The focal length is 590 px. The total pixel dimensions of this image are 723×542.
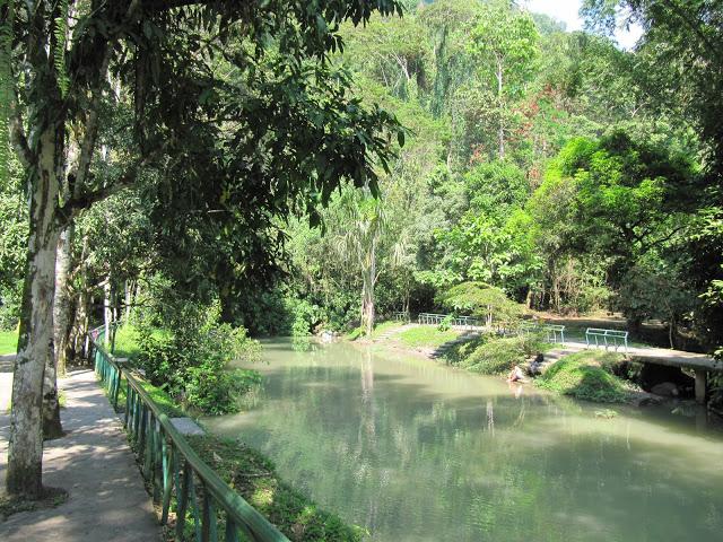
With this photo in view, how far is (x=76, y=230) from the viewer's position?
1242 cm

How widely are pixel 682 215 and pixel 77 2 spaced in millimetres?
17553

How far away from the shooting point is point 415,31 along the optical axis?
5466 cm

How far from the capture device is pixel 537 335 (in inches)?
914

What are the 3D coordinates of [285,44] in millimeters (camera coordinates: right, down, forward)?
(-618, -1835, 4770)

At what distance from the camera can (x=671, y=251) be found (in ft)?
53.9

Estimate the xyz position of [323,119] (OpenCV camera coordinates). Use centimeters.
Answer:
(-25, -98, 381)

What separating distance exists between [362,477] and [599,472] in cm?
480

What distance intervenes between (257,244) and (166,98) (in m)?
1.39

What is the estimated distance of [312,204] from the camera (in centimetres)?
441

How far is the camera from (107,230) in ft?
39.8

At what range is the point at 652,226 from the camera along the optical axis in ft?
66.9

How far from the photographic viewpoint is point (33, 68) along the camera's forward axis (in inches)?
163

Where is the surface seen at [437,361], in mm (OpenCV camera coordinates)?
(3670, 4376, 28328)

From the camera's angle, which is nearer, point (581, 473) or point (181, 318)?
point (581, 473)

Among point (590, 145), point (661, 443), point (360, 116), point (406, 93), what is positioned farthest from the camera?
point (406, 93)

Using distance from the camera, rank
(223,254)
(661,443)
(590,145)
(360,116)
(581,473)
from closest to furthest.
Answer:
(360,116) < (223,254) < (581,473) < (661,443) < (590,145)

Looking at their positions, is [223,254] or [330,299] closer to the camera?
[223,254]

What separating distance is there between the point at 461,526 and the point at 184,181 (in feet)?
21.8

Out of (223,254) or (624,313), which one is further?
(624,313)

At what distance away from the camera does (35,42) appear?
12.0 feet

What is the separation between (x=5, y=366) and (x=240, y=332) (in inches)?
251

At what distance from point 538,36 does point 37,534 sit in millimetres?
47434
